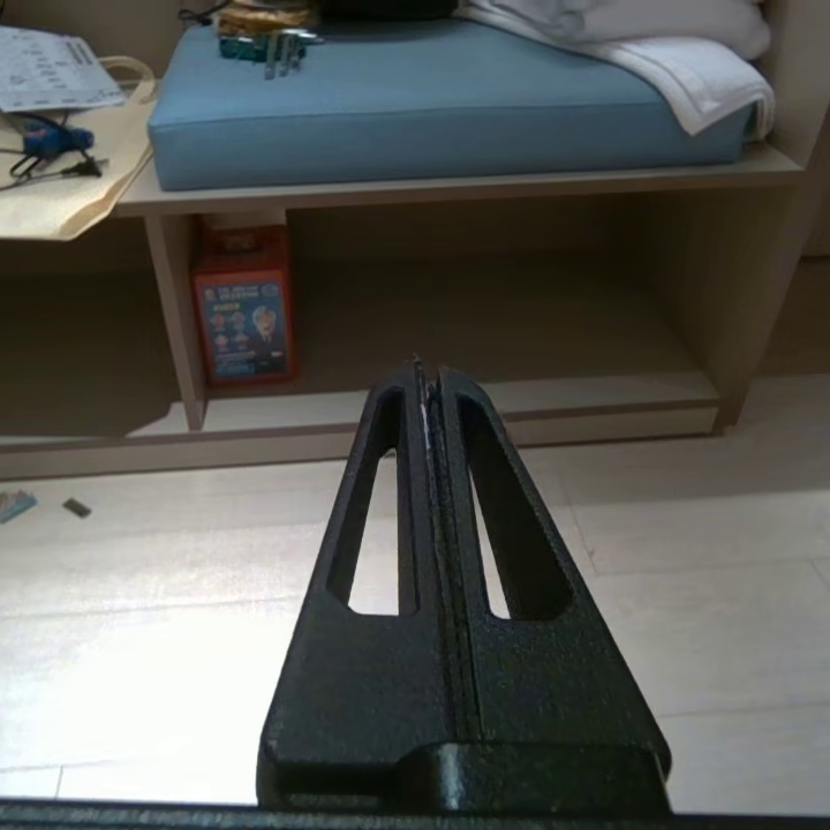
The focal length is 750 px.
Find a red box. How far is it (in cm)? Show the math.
Position in the image: (243, 269)
Edges: (238, 230), (247, 383)
Span in the image = √((247 − 238)² + (383 − 230)²) = 153 px
True span ≈ 22.8 cm
Distance from the camera = focal length × true span ÷ span in the image = 750 × 22.8 ÷ 153 = 111.8 cm
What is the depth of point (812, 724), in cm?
80.7
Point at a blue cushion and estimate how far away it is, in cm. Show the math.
Position in the image: (437, 99)
Edges: (156, 110), (651, 87)
Span in the image = √((651 − 156)² + (110 − 87)²) = 496 px
True span ≈ 56.9 cm
Distance from the camera = focal length × true span ÷ span in the image = 750 × 56.9 ÷ 496 = 86.0 cm
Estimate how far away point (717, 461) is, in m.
1.12
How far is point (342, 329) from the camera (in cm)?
126.2
